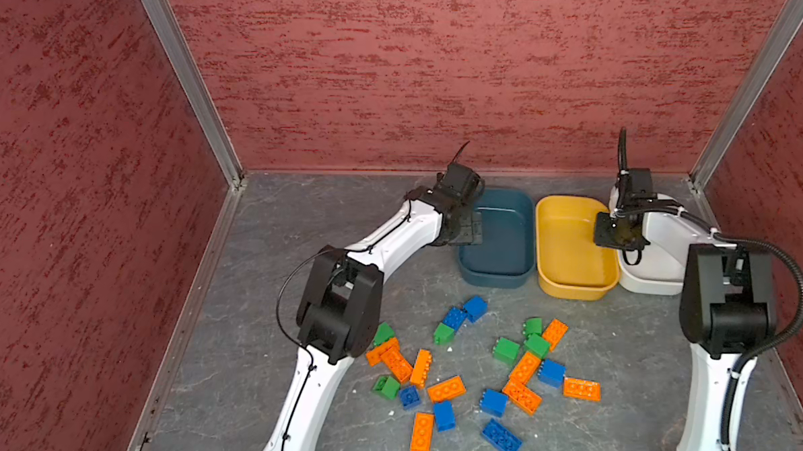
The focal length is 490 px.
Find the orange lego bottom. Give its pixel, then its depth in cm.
(422, 428), 84.3 cm
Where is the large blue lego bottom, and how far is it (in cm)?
(495, 432), 84.6 cm
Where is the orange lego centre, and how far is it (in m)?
(440, 393), 0.883 m
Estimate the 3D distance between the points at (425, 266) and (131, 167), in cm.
58.6
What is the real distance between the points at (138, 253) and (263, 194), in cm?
34.8
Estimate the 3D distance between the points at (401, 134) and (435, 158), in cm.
11.4
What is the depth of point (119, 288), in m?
0.845
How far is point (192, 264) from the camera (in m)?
1.105
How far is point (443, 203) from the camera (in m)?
0.776
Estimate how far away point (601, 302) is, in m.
1.007
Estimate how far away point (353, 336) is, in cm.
61.4
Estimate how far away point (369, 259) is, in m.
0.638
